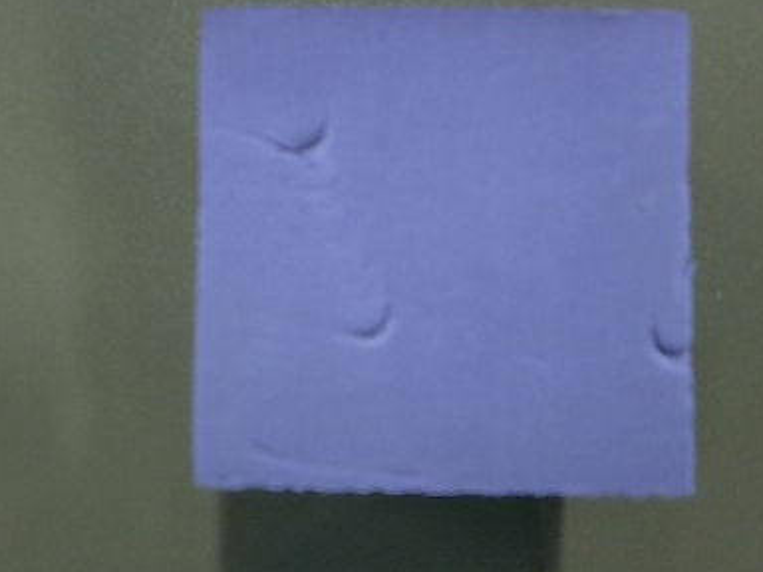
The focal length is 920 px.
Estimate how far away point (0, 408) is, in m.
0.175
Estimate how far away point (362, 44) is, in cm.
11.4
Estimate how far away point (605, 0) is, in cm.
17.4
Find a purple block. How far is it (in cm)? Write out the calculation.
Position in the image: (444, 294)
Edges: (199, 251), (690, 251)
Span in the image = 690 − 199 = 491 px
True span ≈ 6.0 cm
Distance = focal length × true span ÷ span in the image = 920 × 6.0 ÷ 491 = 11.2 cm
